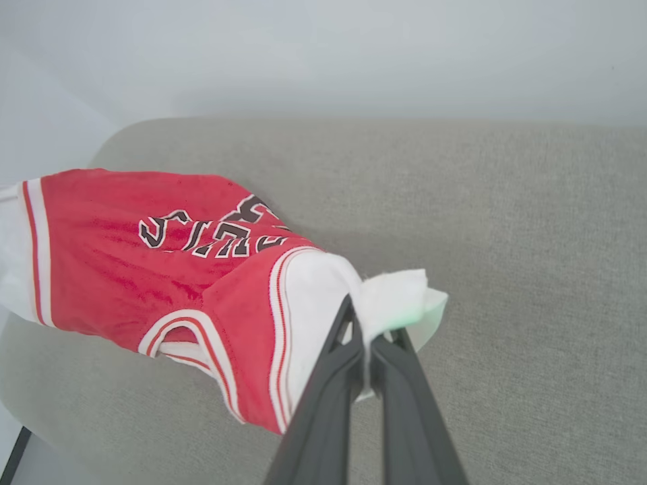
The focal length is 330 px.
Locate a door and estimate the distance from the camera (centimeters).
Not in the image

Can the camera see the garment right now? (Y/N)
Y

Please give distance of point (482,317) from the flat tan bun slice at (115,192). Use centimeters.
Flat tan bun slice not visible

